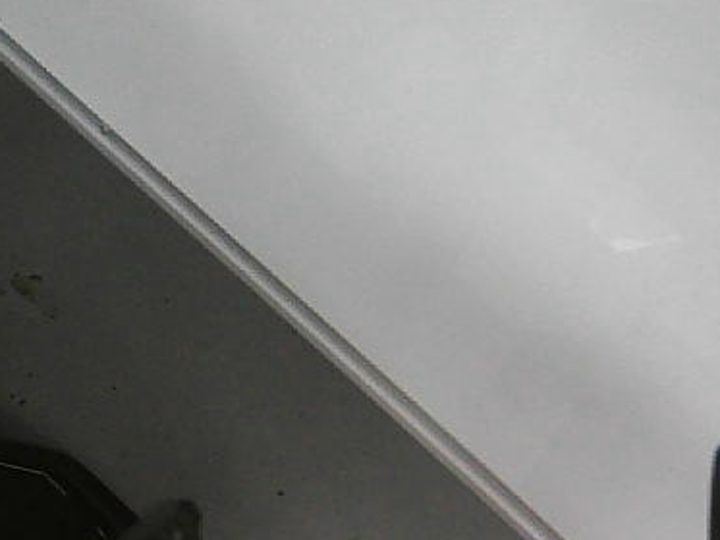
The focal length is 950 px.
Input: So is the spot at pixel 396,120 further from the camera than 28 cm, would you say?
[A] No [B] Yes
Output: B
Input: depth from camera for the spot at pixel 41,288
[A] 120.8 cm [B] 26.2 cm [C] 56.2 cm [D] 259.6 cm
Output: A
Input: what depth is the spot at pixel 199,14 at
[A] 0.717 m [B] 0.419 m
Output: B
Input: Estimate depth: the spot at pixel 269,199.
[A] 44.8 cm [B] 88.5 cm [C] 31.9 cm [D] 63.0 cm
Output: A
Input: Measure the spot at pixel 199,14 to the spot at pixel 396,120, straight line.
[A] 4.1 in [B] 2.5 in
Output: A
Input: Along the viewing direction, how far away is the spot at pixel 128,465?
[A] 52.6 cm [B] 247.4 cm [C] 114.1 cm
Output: C
